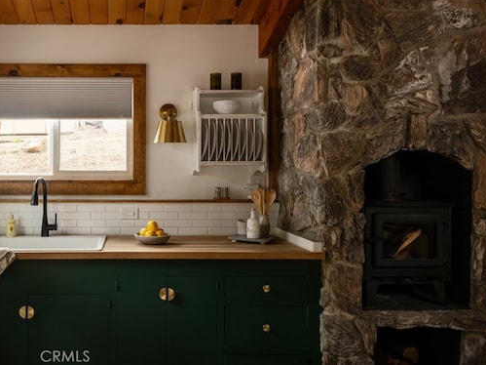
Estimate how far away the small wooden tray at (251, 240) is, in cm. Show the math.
Edge pixels: (229, 238), (273, 240)
Real span across the line of sight: about 30.7 cm
Span in pixels = sqrt((273 - 229)^2 + (240 - 238)^2) = 44 px
Focal length: about 420 px
Distance from the camera = focal length * real span / span in pixels = 420 * 30.7 / 44 = 293.0 cm
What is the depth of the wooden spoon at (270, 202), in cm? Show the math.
Edge pixels: (268, 189), (268, 214)
Real span across the line of sight: about 18.1 cm
Span in pixels = 214 - 189 = 25 px
Distance from the camera = focal length * real span / span in pixels = 420 * 18.1 / 25 = 304.1 cm
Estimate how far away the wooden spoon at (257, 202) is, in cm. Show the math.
Edge pixels: (256, 188), (259, 214)
Real span across the line of sight: about 19.0 cm
Span in pixels = sqrt((259 - 256)^2 + (214 - 188)^2) = 26 px
Distance from the camera = focal length * real span / span in pixels = 420 * 19.0 / 26 = 306.9 cm
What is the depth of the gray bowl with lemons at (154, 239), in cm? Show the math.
Edge pixels: (134, 238), (170, 237)
Real span across the line of sight: about 23.8 cm
Span in pixels = sqrt((170 - 134)^2 + (238 - 237)^2) = 36 px
Distance from the camera = focal length * real span / span in pixels = 420 * 23.8 / 36 = 277.7 cm
